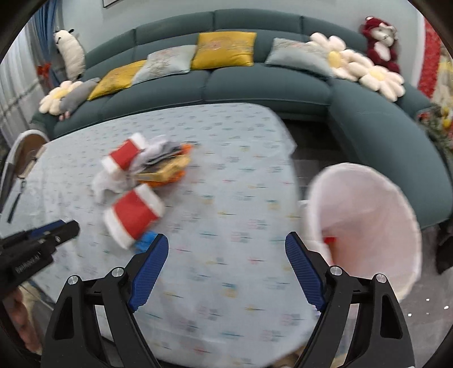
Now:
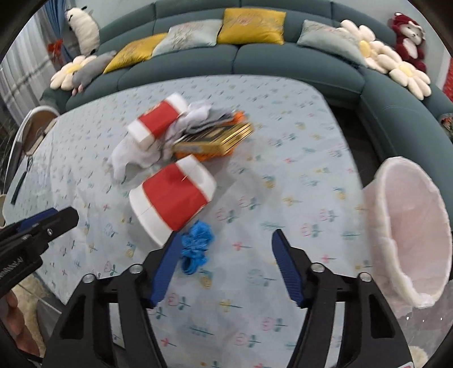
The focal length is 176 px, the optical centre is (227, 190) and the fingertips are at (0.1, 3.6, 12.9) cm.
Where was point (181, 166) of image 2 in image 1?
[137, 192]
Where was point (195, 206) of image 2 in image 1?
[147, 221]
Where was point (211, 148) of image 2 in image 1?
[156, 177]
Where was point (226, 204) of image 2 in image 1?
[173, 219]
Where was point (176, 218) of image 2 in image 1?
[135, 230]
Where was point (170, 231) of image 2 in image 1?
[133, 240]
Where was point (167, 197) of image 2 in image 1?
[129, 215]
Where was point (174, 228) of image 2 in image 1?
[135, 238]
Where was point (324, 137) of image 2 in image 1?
[265, 156]
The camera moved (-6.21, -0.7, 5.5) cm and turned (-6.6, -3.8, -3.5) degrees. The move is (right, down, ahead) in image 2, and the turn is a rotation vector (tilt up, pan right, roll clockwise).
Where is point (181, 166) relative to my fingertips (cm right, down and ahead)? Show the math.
In image 1: (137, 192)
Lens distortion: too large to triangulate
Estimated depth ~ 17.8 cm
Right of the camera ~ -4.8 cm
Down from the camera ~ -2.5 cm
From the fingertips = (right, down, depth) - fingertips = (-4.8, -2.5, 17.8) - (0.1, 3.6, 12.9) = (-4.9, -6.1, 4.9) cm
Between the fingers? no
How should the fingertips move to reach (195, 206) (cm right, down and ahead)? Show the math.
In image 1: (147, 221)
Lens distortion: too large to triangulate
Estimated depth ~ 17.0 cm
Right of the camera = (x - centre x) * depth / focal length = (195 - 227) * 17.0 / 176 = -3.1 cm
Down from the camera = (y - centre y) * depth / focal length = (206 - 190) * 17.0 / 176 = 1.5 cm
From the fingertips = (right, down, depth) - fingertips = (-3.1, 1.5, 17.0) - (0.1, 3.6, 12.9) = (-3.2, -2.1, 4.1) cm
Between the fingers? no
